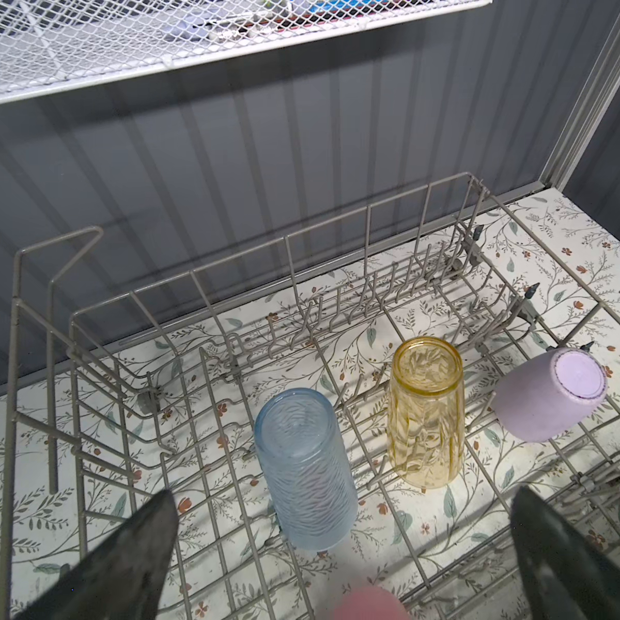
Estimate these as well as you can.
> Starting at the middle of the photo, does the path to the lavender tumbler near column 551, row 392 head towards or away from the left border?
Away from.
> If a person looks straight into the lens, is the blue cup on their right side relative to the lavender tumbler?
Yes.
